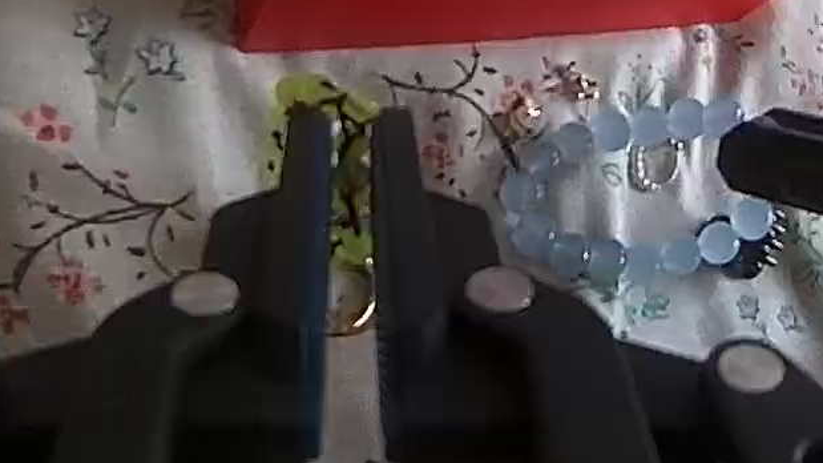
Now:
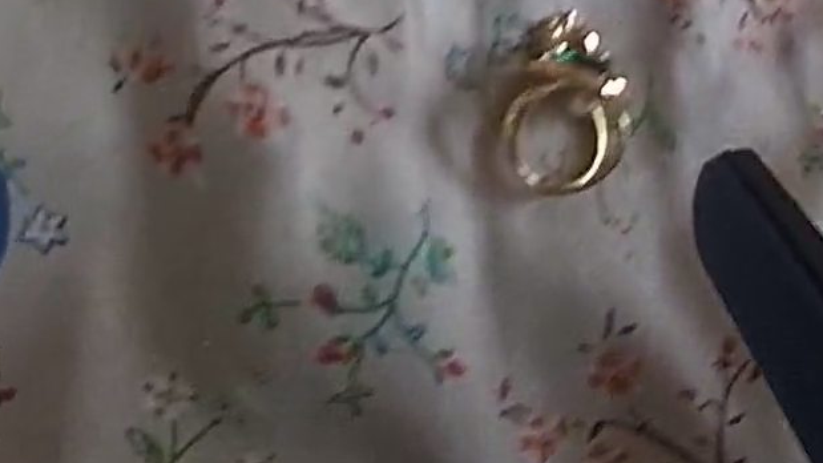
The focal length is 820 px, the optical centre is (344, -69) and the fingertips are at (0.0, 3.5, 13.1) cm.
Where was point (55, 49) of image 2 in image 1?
out of view
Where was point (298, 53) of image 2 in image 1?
[104, 229]
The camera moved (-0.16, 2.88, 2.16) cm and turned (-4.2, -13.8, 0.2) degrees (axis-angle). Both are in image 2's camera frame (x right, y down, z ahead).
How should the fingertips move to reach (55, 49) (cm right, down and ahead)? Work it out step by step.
Same point in image 1: out of view, so can't triangulate
Depth by eye ≈ 15.5 cm
Right of the camera ≈ -5.8 cm
Down from the camera ≈ 2.4 cm
Offset = (right, down, depth) − fingertips = (-5.8, 2.4, 15.5) − (0.0, 3.5, 13.1) = (-5.8, -1.1, 2.4) cm
Between the fingers? no
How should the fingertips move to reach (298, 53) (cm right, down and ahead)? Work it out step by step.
Same point in image 1: (104, 229)
Lens distortion: too large to triangulate
Depth by eye ≈ 15.9 cm
Right of the camera = (x − centre x) × depth ÷ focal length = (298 − 344) × 15.9 ÷ 820 = -0.9 cm
Down from the camera = (y − centre y) × depth ÷ focal length = (53 − (-69)) × 15.9 ÷ 820 = 2.4 cm
Offset = (right, down, depth) − fingertips = (-0.9, 2.4, 15.9) − (0.0, 3.5, 13.1) = (-0.9, -1.1, 2.8) cm
Between the fingers? no
